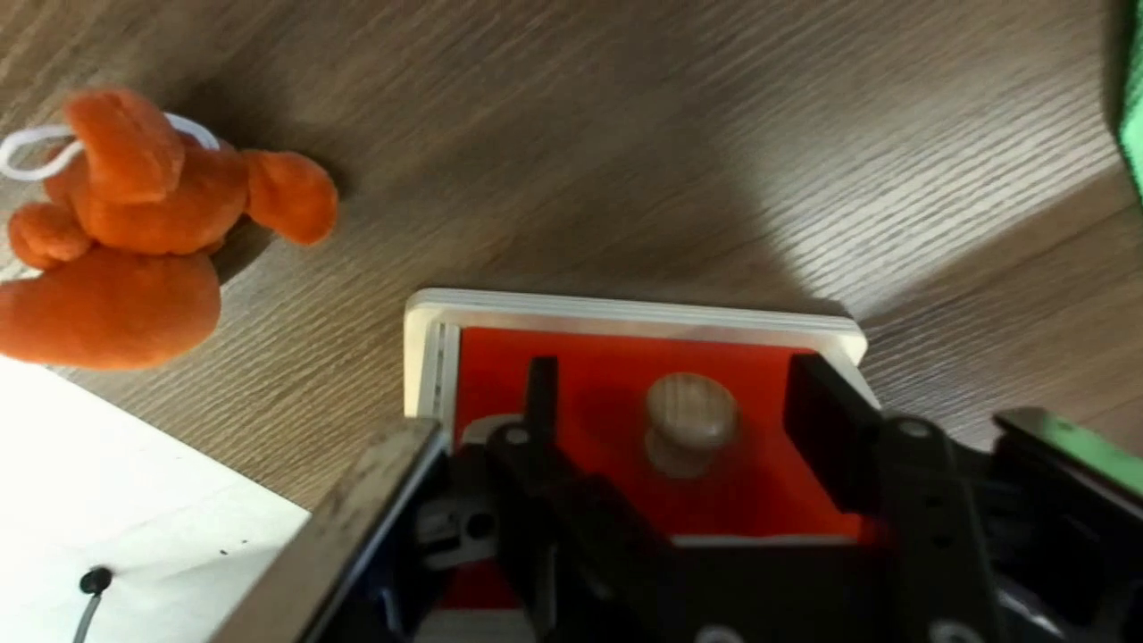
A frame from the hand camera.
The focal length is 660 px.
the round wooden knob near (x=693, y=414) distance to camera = 157 millimetres
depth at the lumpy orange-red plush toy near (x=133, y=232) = 144 millimetres
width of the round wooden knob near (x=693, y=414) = 22 millimetres
